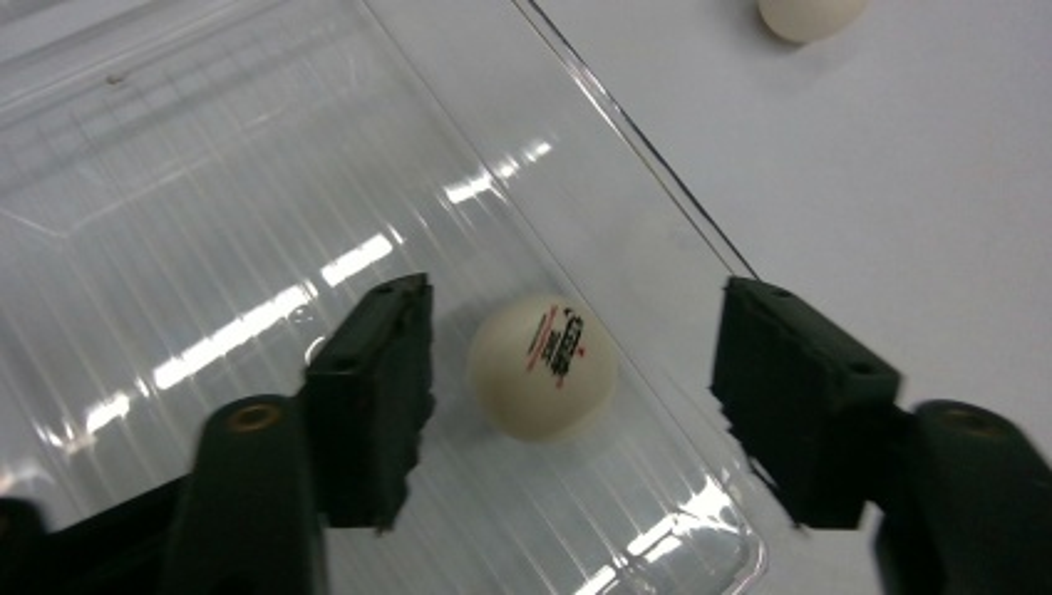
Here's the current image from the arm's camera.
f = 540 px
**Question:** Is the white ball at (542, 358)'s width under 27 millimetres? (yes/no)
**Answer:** no

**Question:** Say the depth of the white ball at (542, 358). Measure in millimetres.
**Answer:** Maybe 146 millimetres.

